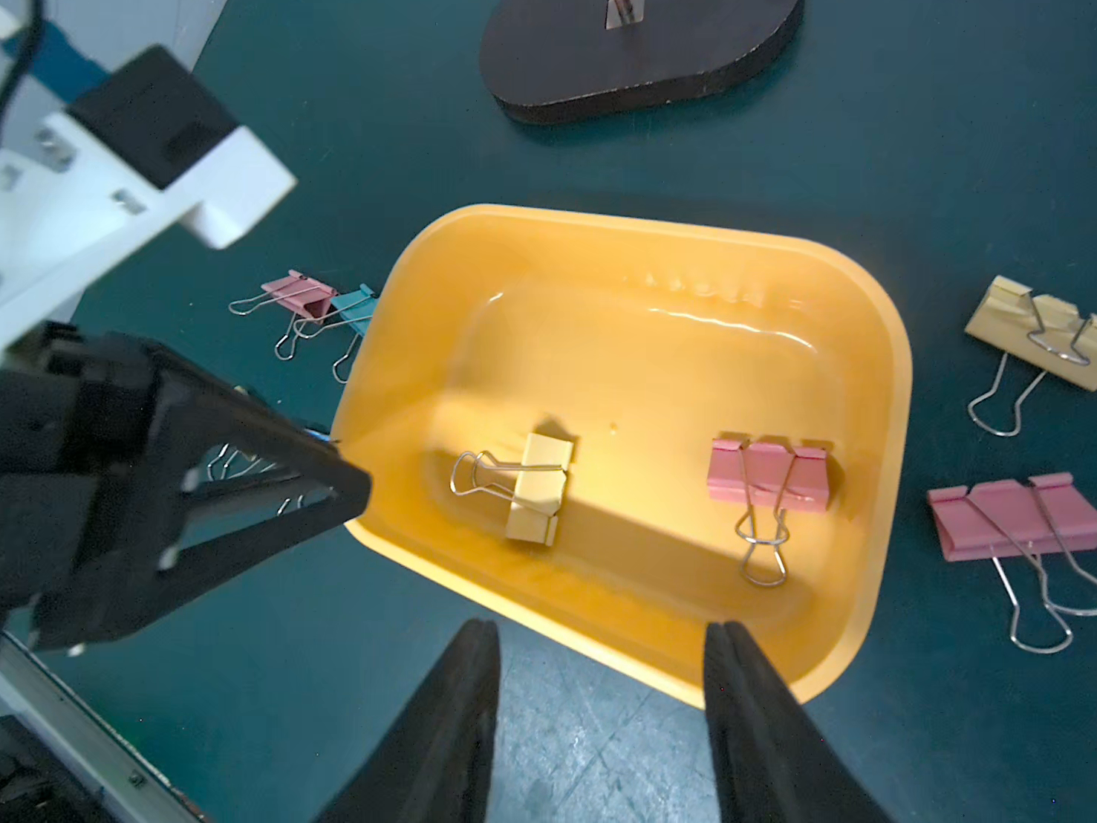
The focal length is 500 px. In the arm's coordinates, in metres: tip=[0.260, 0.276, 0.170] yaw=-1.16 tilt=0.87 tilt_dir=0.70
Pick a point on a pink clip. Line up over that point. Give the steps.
Pink clip: at (770, 459)
Going straight down, the gripper lands at: (696, 605)
Gap right in the picture ≈ 0.040 m
Gap up in the picture ≈ 0.061 m
Picture right, in the arm's axes = (cos(yaw), sin(yaw)) = (cos(-1.16), sin(-1.16)) = (0.399, -0.917)
Picture up, in the arm's axes = (-sin(yaw), cos(yaw)) = (0.917, 0.399)
Move = gap right × picture right + gap up × picture up = 0.040 × (0.399, -0.917) + 0.061 × (0.917, 0.399) = (0.072, -0.012) m
New position = tip + move = (0.260, 0.276) + (0.072, -0.012) = (0.332, 0.264) m
Distance to move = √(0.072² + (-0.012)²) = 0.073 m
Lined up before the move (within 0.02 m)? 0.073 ≥ 0.02, so no
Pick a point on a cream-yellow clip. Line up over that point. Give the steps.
Cream-yellow clip: at (542, 468)
Going straight down, the gripper lands at: (696, 605)
Gap right in the picture ≈ -0.075 m
Gap up in the picture ≈ 0.062 m
Picture right, in the arm's axes = (cos(yaw), sin(yaw)) = (cos(-1.16), sin(-1.16)) = (0.399, -0.917)
Picture up, in the arm's axes = (-sin(yaw), cos(yaw)) = (0.917, 0.399)
Move = gap right × picture right + gap up × picture up = -0.075 × (0.399, -0.917) + 0.062 × (0.917, 0.399) = (0.027, 0.094) m
New position = tip + move = (0.260, 0.276) + (0.027, 0.094) = (0.287, 0.370) m
Distance to move = √(0.027² + 0.094²) = 0.098 m
Lined up before the move (within 0.02 m)? 0.098 ≥ 0.02, so no
